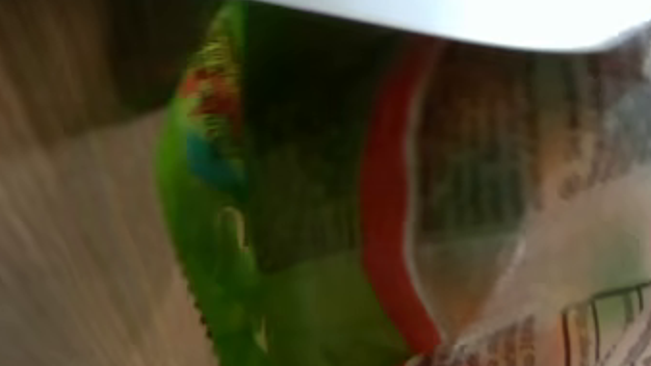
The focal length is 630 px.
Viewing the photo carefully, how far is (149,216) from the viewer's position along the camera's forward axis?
0.163 meters

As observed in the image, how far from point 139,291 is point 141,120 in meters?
0.056

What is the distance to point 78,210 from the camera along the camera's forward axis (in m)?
0.127

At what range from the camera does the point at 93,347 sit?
6.32 inches

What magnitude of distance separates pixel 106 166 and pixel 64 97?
2.4cm

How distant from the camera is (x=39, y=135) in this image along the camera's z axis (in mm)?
107

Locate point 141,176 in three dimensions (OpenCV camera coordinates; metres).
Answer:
(-0.040, -0.001, 0.149)

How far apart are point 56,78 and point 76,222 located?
0.034 meters

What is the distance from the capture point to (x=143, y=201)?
0.155m

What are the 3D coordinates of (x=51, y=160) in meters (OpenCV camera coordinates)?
(-0.045, -0.004, 0.112)

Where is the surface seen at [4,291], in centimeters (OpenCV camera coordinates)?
(-5.3, 1.9, 11.5)

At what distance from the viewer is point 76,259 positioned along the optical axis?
13.4cm

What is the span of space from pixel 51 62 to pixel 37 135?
0.012 meters

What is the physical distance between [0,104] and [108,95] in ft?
0.091

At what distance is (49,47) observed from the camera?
0.101m

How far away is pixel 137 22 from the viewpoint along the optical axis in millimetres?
122

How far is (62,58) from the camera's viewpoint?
0.342 feet
